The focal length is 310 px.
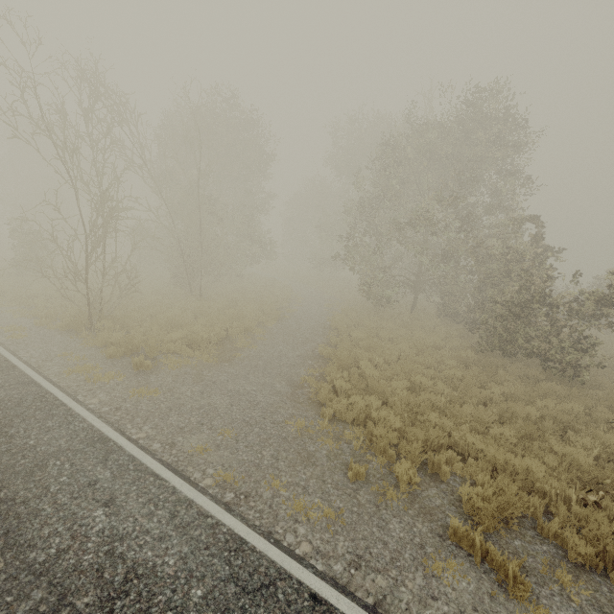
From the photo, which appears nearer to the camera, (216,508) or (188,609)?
(188,609)

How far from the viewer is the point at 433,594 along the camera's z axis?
156 inches

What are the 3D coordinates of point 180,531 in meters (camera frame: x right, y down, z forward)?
(-1.74, 3.10, 4.23)

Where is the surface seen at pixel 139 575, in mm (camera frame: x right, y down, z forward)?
(-1979, 3170, 3629)

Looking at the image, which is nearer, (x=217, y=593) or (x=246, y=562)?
(x=217, y=593)

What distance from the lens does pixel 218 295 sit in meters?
18.8

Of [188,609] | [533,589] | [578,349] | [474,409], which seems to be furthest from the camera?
[578,349]

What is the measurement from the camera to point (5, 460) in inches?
199

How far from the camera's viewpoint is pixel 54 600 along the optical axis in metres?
3.29

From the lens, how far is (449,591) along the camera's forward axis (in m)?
4.01

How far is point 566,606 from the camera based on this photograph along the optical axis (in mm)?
3979

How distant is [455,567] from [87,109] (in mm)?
17021

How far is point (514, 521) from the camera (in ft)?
16.2

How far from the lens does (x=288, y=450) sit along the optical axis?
6348mm

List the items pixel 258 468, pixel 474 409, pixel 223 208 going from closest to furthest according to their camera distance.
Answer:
pixel 258 468 < pixel 474 409 < pixel 223 208

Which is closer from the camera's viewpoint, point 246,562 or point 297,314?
point 246,562

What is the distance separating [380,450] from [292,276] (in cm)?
2795

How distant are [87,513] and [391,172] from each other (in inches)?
668

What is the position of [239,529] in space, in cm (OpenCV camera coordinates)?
(-97, 318, 439)

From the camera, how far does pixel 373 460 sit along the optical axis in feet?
20.6

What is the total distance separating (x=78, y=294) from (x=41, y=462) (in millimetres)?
13712

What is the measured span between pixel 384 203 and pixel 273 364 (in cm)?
1204

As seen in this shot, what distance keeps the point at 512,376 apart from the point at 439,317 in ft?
26.9
